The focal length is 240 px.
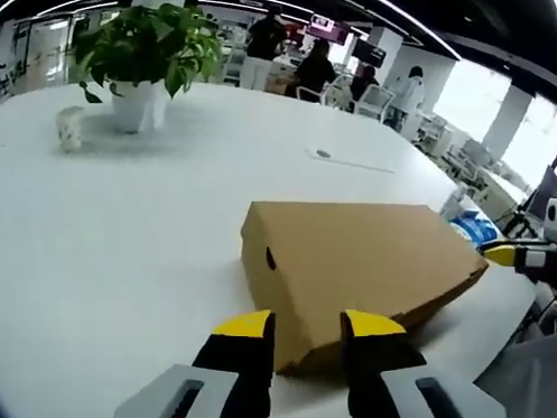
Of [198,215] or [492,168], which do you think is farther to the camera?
[492,168]

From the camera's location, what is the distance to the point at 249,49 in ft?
7.63

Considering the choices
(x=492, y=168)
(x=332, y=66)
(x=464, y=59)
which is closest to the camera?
(x=332, y=66)

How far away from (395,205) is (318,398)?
0.840 feet

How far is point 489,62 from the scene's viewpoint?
2854 millimetres

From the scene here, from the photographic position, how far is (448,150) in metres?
3.51

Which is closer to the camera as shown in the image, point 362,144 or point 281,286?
point 281,286

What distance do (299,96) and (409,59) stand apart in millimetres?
5034

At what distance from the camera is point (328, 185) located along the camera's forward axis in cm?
48.2

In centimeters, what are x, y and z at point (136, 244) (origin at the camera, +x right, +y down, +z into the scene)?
(-18.1, 4.4, 25.8)

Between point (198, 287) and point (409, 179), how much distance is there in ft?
2.17

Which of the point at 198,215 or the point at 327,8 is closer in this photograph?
the point at 198,215

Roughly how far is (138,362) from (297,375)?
15.5cm

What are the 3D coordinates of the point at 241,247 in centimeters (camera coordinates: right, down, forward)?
(-4.9, 4.9, 30.3)

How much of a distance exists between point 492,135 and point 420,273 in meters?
5.36

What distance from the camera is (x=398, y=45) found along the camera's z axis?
16.564ft

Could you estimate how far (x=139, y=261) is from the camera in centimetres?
24.2

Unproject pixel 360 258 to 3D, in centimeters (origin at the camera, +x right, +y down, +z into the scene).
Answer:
(7.5, 4.6, 20.8)

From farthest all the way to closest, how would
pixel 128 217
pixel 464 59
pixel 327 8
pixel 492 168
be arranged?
1. pixel 327 8
2. pixel 464 59
3. pixel 492 168
4. pixel 128 217

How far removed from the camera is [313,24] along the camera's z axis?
2.51 meters

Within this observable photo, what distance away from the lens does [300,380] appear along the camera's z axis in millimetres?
186

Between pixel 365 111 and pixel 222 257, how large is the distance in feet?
10.53

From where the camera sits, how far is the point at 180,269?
252 millimetres
